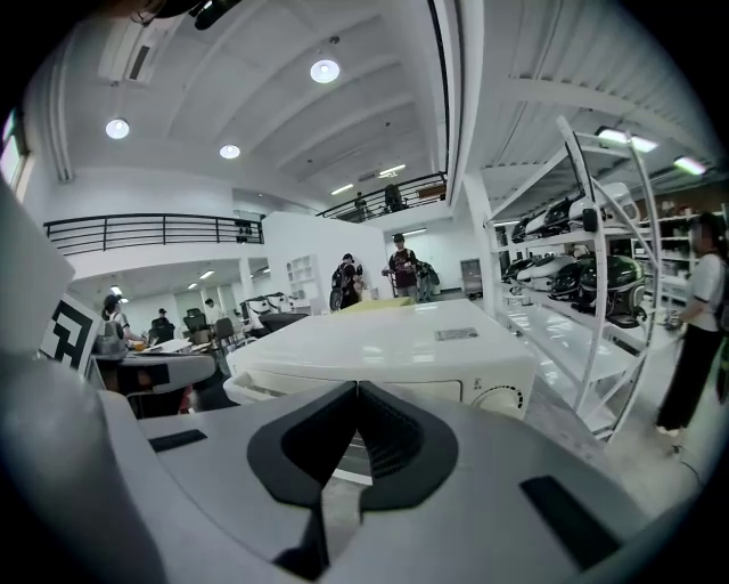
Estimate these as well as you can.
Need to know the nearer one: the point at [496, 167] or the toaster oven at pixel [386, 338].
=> toaster oven at pixel [386, 338]
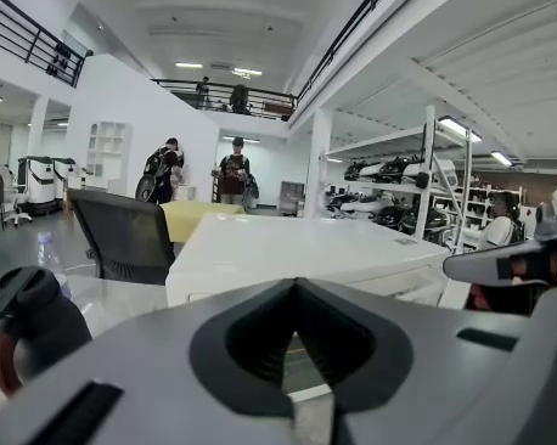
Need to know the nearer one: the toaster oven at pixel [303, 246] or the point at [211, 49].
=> toaster oven at pixel [303, 246]
